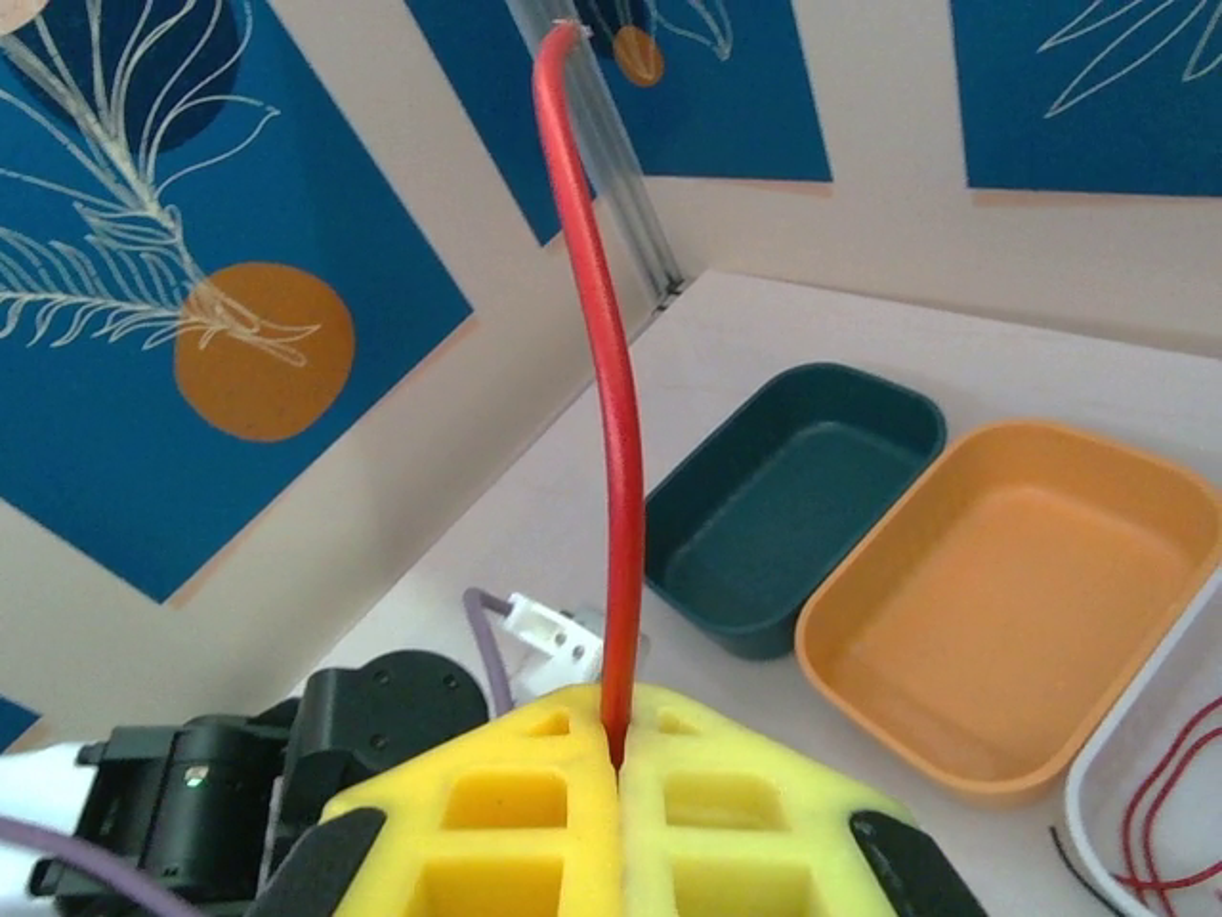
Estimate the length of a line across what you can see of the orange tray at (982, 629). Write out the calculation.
Physical span ≈ 23.8 cm
Edges: (890, 746), (1118, 444)
Span in pixels = sqrt((1118 - 890)^2 + (746 - 444)^2) = 378 px
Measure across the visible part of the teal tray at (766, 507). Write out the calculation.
Physical span ≈ 24.1 cm
Edges: (687, 617), (869, 374)
Span in pixels = sqrt((869 - 687)^2 + (617 - 374)^2) = 304 px
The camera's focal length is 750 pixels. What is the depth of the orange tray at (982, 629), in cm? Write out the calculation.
Distance from the camera = focal length * physical span / span in pixels = 750 * 23.8 / 378 = 47.2 cm
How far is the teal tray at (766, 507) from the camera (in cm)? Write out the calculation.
Distance from the camera = focal length * physical span / span in pixels = 750 * 24.1 / 304 = 59.5 cm
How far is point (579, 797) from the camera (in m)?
0.067
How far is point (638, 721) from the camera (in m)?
0.081
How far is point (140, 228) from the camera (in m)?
0.577
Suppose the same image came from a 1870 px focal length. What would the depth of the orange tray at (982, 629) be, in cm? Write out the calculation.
Distance from the camera = focal length * physical span / span in pixels = 1870 * 23.8 / 378 = 117.7 cm
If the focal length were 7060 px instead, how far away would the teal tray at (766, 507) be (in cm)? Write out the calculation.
Distance from the camera = focal length * physical span / span in pixels = 7060 * 24.1 / 304 = 559.7 cm
